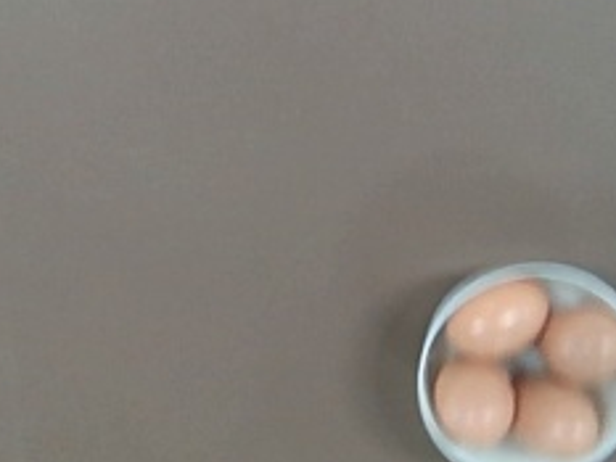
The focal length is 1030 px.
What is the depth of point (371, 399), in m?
0.58
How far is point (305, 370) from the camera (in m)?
0.58
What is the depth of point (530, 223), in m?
0.56
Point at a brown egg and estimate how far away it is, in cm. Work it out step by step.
Pixel: (495, 326)
Edges: (453, 345), (547, 298)
Span in the image = sqrt((547 - 453)**2 + (345 - 298)**2) = 105 px
Actual span ~ 5.6 cm
Depth = focal length * actual span / span in the image = 1030 * 5.6 / 105 = 54.9 cm
